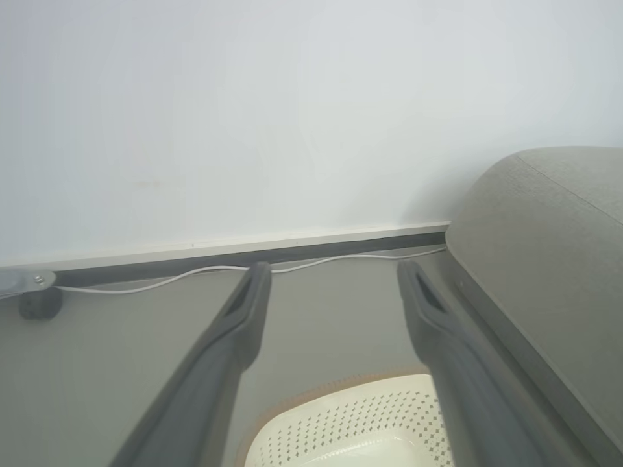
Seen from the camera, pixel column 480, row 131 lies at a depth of 0.64 m.
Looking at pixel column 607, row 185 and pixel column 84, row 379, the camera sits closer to pixel column 607, row 185.
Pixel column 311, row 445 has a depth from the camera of 0.40 m.
